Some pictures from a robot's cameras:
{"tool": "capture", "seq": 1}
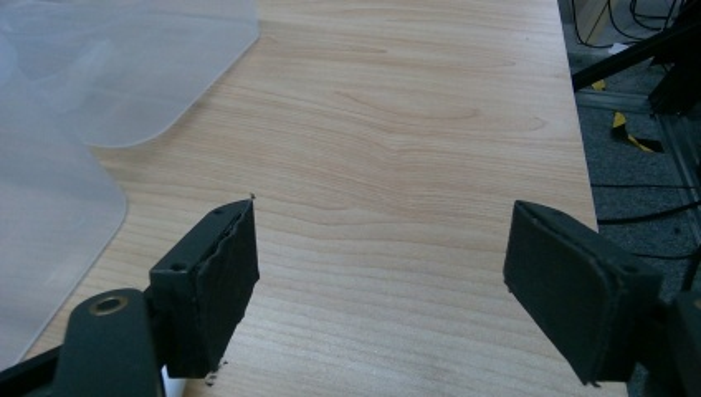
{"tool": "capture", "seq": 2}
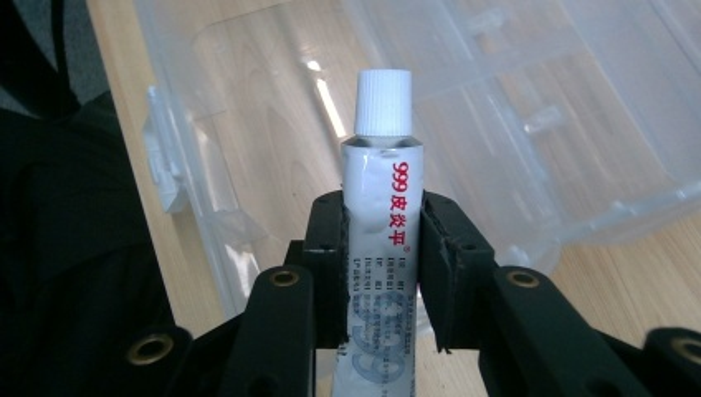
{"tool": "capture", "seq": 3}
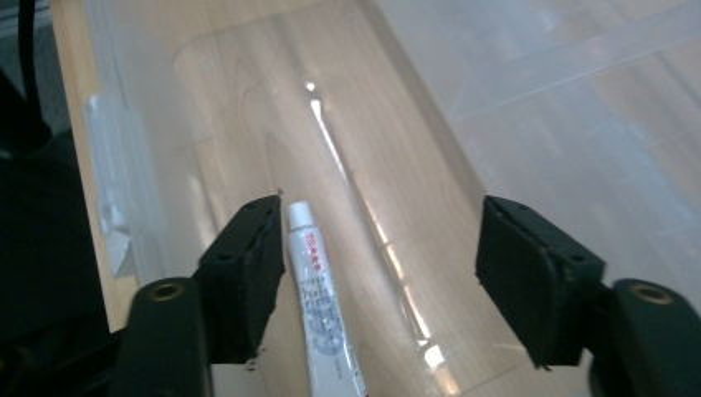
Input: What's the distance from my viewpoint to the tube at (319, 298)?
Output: About 20.6 centimetres.
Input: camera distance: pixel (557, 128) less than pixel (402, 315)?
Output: no
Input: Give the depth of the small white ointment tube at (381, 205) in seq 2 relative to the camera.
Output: It's roughly 9.0 centimetres from the lens.
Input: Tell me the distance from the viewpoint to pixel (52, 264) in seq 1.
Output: Roughly 16.8 centimetres.
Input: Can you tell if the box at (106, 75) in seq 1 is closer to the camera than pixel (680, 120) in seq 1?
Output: yes
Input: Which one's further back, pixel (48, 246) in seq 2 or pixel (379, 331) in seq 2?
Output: Looks like pixel (48, 246) in seq 2.
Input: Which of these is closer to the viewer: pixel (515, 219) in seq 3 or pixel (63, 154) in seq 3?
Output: Pixel (515, 219) in seq 3 is closest.
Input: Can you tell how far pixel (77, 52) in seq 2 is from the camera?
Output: I'd estimate 107.6 centimetres.
